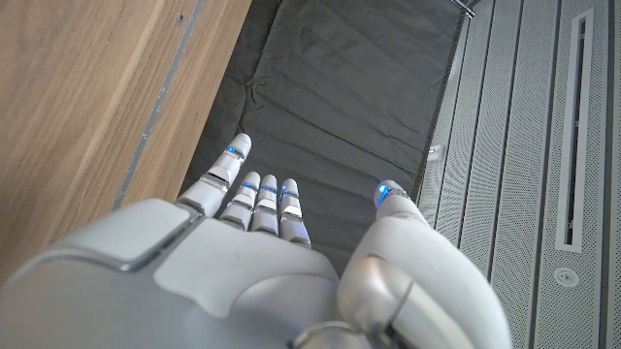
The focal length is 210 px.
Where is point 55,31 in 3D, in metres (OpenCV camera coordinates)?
(-0.159, -0.087, 0.136)

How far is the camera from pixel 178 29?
27.6 cm

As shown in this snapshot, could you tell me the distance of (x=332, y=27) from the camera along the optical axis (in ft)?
2.61

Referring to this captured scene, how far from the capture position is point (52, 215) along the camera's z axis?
0.590 feet

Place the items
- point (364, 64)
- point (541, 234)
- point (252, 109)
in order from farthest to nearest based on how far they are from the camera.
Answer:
point (541, 234) > point (364, 64) > point (252, 109)

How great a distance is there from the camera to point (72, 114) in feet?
0.55

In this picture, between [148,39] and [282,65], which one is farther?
[282,65]

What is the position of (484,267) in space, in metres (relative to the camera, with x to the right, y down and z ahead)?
(1.038, 0.470, 1.251)

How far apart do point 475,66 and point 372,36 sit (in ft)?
4.70

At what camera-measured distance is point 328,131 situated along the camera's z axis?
79.3 cm

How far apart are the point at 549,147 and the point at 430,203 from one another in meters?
0.75

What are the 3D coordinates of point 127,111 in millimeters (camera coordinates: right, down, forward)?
(-192, -67, 231)

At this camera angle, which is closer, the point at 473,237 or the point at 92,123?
the point at 92,123

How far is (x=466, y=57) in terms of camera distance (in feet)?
6.05

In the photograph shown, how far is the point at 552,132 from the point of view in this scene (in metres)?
1.14

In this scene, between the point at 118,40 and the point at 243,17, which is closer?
the point at 118,40

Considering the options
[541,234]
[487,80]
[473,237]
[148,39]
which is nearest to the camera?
[148,39]

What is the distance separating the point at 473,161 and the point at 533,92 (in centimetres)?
46.4

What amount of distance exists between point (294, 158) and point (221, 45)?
0.37 m

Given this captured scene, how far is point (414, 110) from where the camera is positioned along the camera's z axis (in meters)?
0.92

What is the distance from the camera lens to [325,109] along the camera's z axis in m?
0.79

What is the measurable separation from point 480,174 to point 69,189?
185.3cm

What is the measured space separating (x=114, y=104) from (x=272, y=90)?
54.8 centimetres
